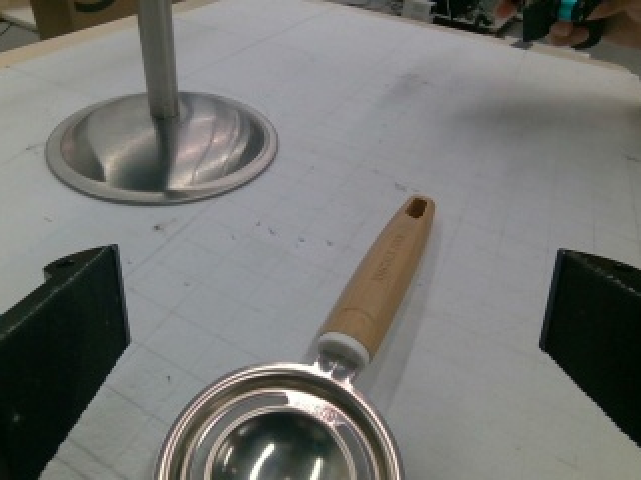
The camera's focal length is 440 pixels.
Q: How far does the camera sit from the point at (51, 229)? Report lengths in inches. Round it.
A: 8 in
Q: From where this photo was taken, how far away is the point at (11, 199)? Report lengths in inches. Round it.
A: 9 in
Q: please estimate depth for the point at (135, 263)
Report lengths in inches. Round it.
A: 8 in
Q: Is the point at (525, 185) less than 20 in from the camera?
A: yes
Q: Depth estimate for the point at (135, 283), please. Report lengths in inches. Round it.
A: 7 in
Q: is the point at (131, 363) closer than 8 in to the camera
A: yes
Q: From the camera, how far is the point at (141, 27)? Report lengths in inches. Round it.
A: 9 in
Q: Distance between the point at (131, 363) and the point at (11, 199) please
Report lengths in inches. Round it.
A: 5 in
